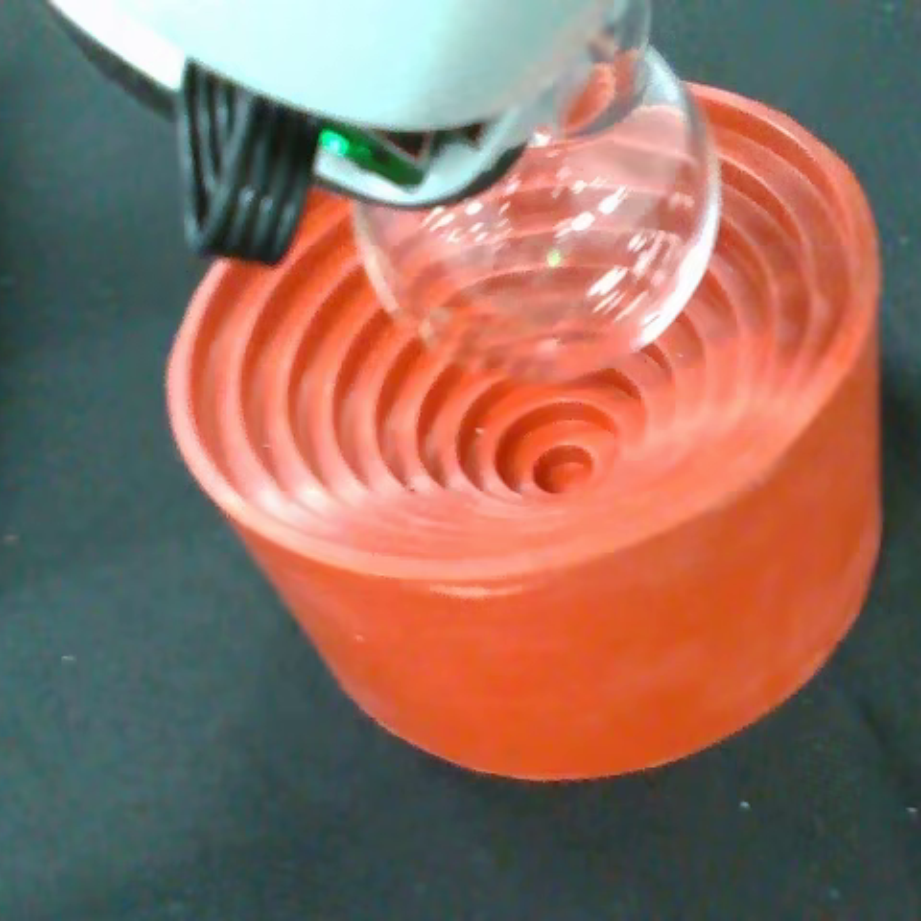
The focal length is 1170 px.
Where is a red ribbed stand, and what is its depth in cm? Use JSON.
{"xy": [574, 580], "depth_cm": 12.7}
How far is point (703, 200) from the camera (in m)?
0.149
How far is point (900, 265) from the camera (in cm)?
21.0
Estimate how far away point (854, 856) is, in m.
0.146
